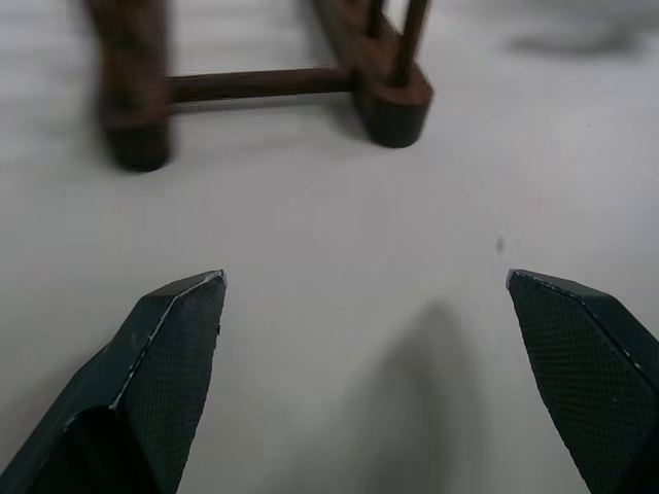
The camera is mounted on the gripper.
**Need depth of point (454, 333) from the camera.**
0.115 meters

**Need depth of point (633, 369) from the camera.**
0.061 meters

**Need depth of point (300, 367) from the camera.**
0.105 meters

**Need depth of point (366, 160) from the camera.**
0.158 meters

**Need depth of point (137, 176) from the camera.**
0.142 meters

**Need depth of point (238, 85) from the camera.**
0.159 meters

